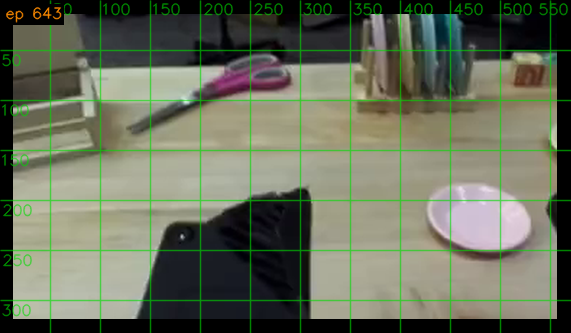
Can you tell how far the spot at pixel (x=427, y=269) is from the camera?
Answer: The depth is 384 millimeters.
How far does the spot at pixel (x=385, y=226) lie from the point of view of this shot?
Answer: It's roughly 421 millimeters from the lens.
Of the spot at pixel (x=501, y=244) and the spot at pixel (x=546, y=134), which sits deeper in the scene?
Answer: The spot at pixel (x=546, y=134), it's more distant.
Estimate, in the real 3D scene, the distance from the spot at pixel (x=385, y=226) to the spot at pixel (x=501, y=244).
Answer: It comes to 88 millimeters.
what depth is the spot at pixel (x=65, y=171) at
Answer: 498 millimeters, roughly.
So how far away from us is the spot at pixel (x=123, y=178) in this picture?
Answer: It's roughly 488 millimeters from the lens.
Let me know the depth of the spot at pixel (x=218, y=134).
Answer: About 540 millimeters from the camera.
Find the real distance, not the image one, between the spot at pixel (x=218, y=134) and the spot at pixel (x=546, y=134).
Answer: Just about 330 millimeters.
